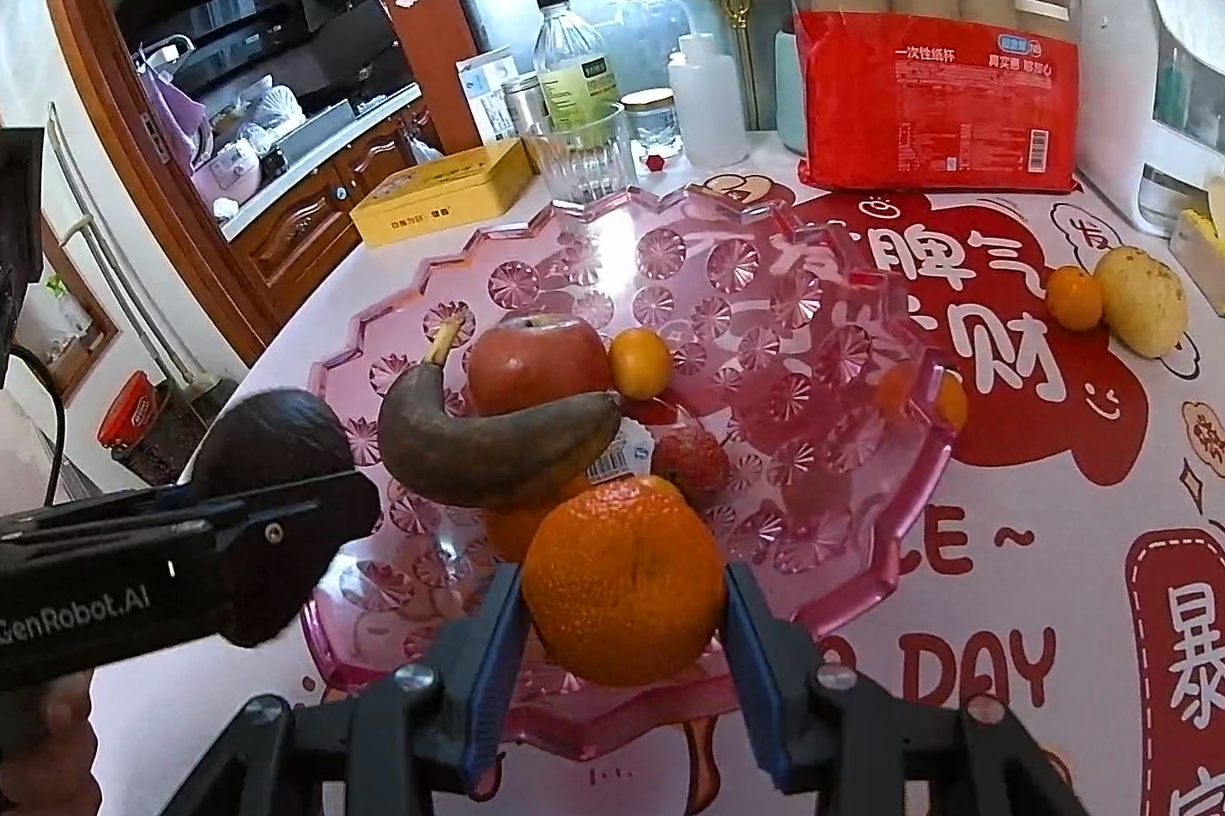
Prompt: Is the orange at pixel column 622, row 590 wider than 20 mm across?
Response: Yep

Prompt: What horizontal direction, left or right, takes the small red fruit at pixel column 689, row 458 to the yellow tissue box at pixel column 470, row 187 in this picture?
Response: left

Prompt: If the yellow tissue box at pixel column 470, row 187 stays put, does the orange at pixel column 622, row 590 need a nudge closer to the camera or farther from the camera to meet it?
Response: farther

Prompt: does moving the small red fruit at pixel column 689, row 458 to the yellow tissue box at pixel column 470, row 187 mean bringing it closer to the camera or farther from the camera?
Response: farther

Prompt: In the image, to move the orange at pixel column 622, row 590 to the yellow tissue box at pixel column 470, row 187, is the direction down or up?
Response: up

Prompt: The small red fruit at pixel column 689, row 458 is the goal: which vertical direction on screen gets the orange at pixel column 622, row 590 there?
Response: up

